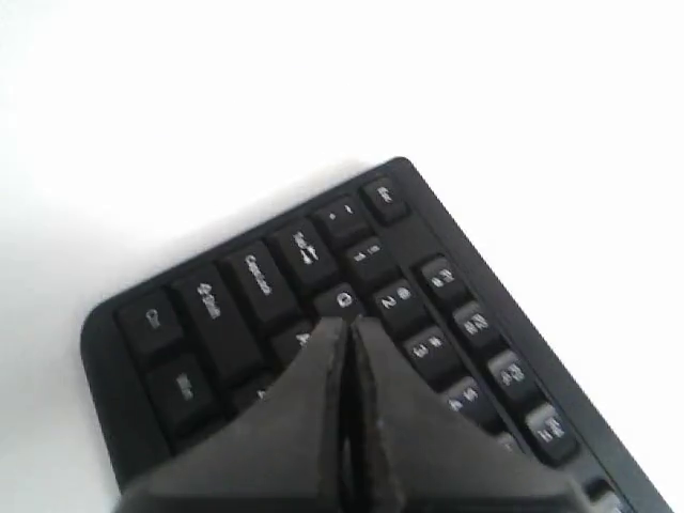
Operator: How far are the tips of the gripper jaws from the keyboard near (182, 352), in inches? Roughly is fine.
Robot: 3
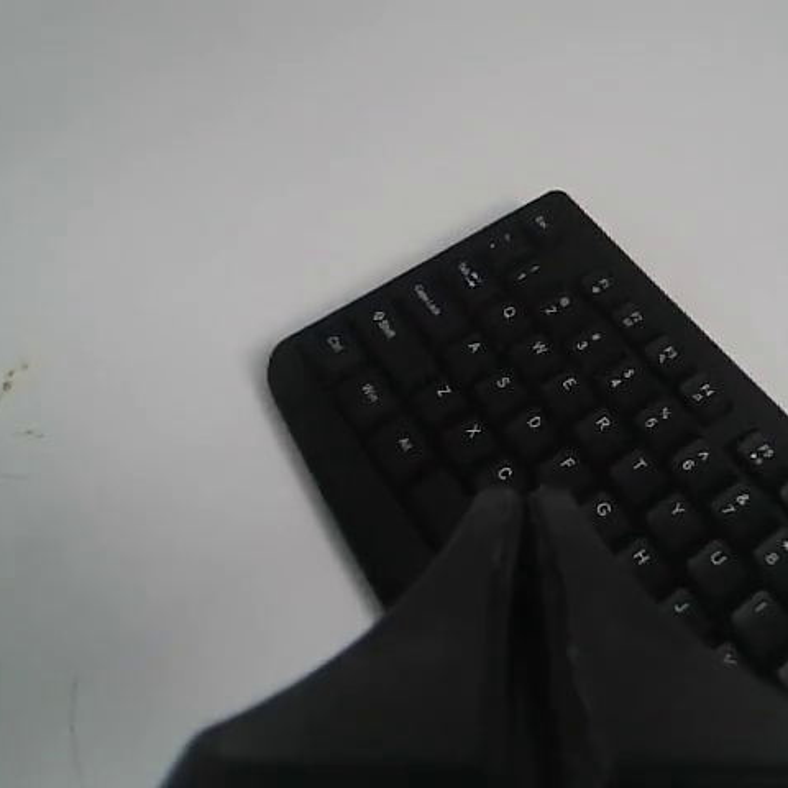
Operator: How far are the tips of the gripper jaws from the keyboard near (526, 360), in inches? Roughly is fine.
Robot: 7
